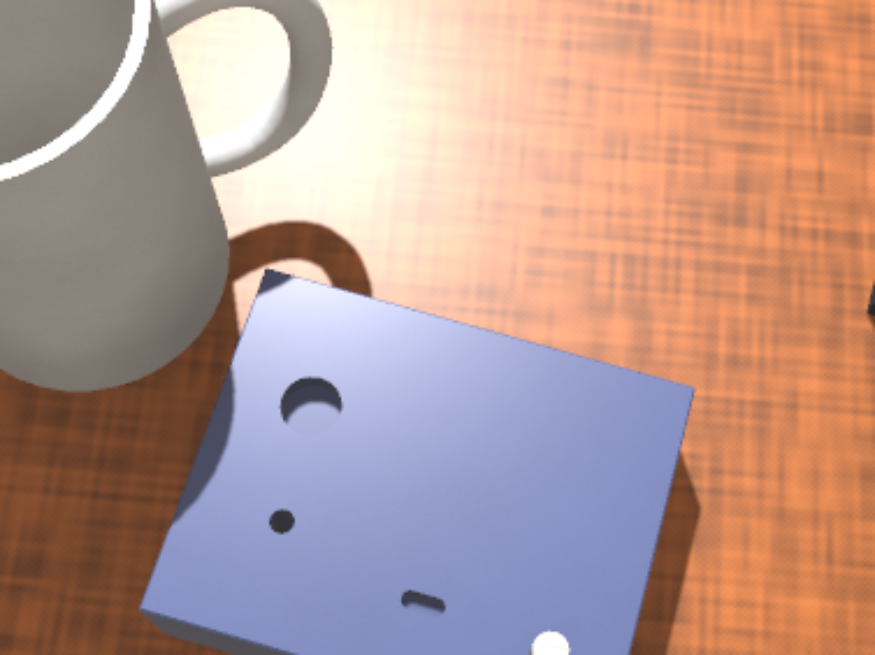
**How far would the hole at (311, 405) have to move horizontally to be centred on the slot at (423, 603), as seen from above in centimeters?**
5.3 centimetres.

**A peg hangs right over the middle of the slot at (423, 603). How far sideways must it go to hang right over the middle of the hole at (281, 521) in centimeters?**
3.7 centimetres.

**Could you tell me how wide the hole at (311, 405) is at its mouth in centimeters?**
1.4 centimetres.

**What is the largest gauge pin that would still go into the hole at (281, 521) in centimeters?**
0.6 centimetres.

